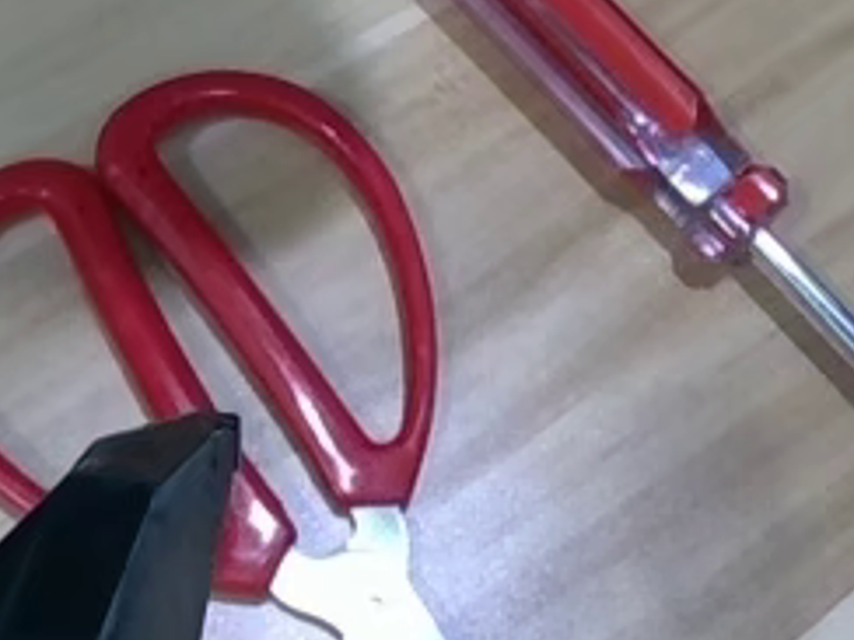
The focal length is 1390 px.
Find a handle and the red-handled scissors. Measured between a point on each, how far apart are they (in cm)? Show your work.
Handle: pixel (372, 473), depth ≈ 23.1 cm
Red-handled scissors: pixel (355, 589), depth ≈ 22.6 cm
Difference across the image ≈ 1.9 cm
Depth difference = 23.1 − 22.6 = 0.5 cm
Distance = √(difference across the image² + depth difference²) = √(1.9² + 0.5²) = 2.0 cm
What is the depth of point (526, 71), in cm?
26.3
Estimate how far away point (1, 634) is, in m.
0.09
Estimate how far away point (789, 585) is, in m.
0.24
